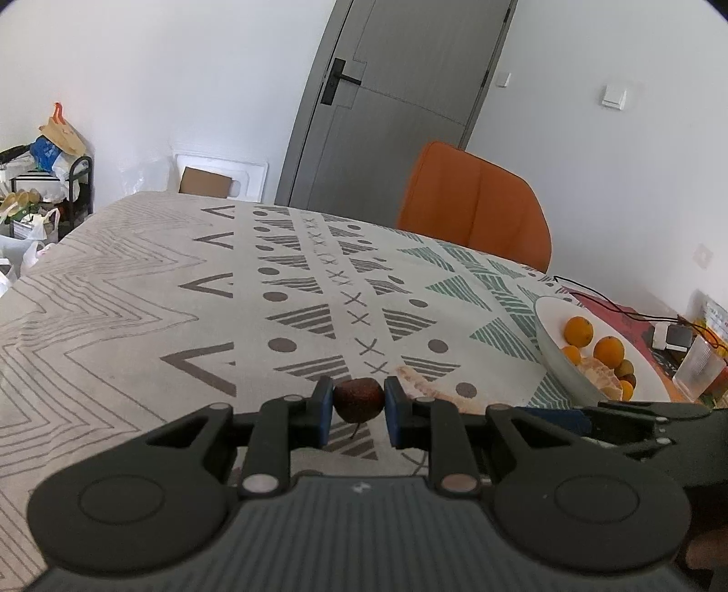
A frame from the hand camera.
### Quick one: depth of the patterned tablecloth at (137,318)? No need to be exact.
The depth is 18 centimeters.

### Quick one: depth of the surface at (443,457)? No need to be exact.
The depth is 7 centimeters.

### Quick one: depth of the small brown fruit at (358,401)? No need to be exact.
The depth is 13 centimeters.

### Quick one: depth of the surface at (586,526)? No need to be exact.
The depth is 4 centimeters.

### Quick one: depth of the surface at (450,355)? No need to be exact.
The depth is 26 centimeters.

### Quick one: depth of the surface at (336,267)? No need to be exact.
The depth is 33 centimeters.

